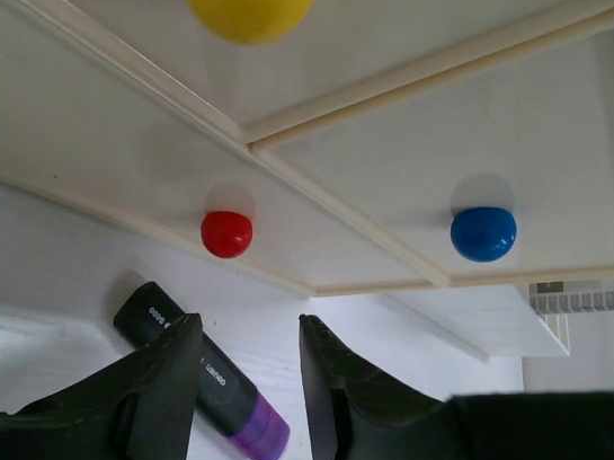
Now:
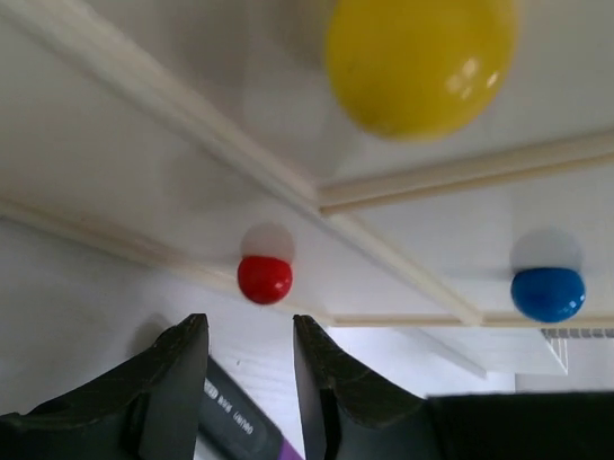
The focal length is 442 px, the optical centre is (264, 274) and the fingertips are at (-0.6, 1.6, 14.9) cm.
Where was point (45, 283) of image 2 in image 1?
[21, 237]
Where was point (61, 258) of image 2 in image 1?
[35, 215]
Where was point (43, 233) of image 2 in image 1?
[19, 192]
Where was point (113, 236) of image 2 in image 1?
[82, 194]
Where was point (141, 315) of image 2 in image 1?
[114, 271]
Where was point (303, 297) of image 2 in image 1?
[275, 261]
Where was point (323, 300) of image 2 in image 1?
[301, 269]
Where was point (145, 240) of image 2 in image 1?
[112, 198]
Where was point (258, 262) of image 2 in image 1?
[219, 217]
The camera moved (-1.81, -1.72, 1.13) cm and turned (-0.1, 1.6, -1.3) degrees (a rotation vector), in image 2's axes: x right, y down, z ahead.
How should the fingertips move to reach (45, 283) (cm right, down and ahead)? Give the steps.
In image 1: (21, 237)
Lens distortion: small
With the camera's turn undone = (21, 237) rotated by (0.1, -1.6, 1.3) degrees = (6, 230)
Disparity in y = 230 - 283 = -53 px
Pixels from centre = 230 - 274 = -44 px
Depth = (focal length × move down - pixels from centre × move ahead) / disparity = (442 × (-1.72) - (-44) × 1.13) / (-53) = (-760.24 - (-49.72)) / (-53) = -710.52 / (-53) = 13.4 cm
Right of the camera = (x - centre x) × depth / focal length = (45 - 264) × 13.4 / 442 = -6.6 cm
Down from the camera = (y - centre y) × depth / focal length = (283 - 274) × 13.4 / 442 = 0.3 cm
Offset = (right, down, depth) - fingertips = (-6.6, 0.3, 13.4) - (-0.6, 1.6, 14.9) = (-6.0, -1.3, -1.5) cm
If I closed now, would that point be between the fingertips? no
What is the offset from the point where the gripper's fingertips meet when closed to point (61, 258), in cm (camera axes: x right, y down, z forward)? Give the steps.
In image 1: (35, 215)
Lens distortion: small
With the camera's turn undone = (35, 215) rotated by (0.1, -1.6, 1.3) degrees = (20, 208)
Disparity in y = 208 - 258 = -50 px
Pixels from centre = 208 - 274 = -66 px
Depth = (focal length × move down - pixels from centre × move ahead) / disparity = (442 × (-1.72) - (-66) × 1.13) / (-50) = (-760.24 - (-74.58)) / (-50) = -685.66 / (-50) = 13.7 cm
Right of the camera = (x - centre x) × depth / focal length = (61 - 264) × 13.7 / 442 = -6.3 cm
Down from the camera = (y - centre y) × depth / focal length = (258 - 274) × 13.7 / 442 = -0.5 cm
Offset = (right, down, depth) - fingertips = (-6.3, -0.5, 13.7) - (-0.6, 1.6, 14.9) = (-5.7, -2.1, -1.2) cm
If I closed now, would that point be between the fingertips? no
